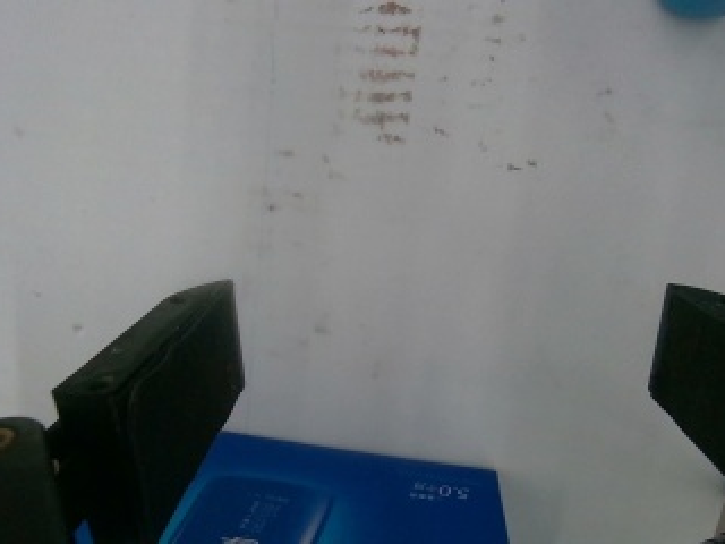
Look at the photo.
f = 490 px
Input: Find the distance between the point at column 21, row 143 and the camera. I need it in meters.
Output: approx. 0.302 meters
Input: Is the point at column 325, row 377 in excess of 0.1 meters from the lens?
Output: yes
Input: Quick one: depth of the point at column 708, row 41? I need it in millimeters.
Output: approx. 238 millimeters
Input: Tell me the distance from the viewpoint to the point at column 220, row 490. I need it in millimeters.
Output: approx. 264 millimeters
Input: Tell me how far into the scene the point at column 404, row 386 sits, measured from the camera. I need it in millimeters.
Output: approx. 295 millimeters
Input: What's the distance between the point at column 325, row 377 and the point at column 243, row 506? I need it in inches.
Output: approx. 3.2 inches
